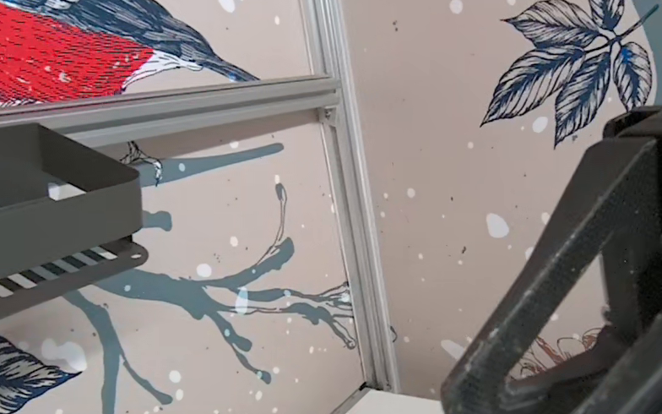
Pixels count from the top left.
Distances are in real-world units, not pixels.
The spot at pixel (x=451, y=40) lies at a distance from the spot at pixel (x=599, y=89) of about 7.5 inches.
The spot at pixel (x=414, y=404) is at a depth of 30.9 inches.
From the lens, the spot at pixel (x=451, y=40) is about 28.0 inches away.
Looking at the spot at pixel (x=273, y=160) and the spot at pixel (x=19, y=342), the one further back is the spot at pixel (x=273, y=160).
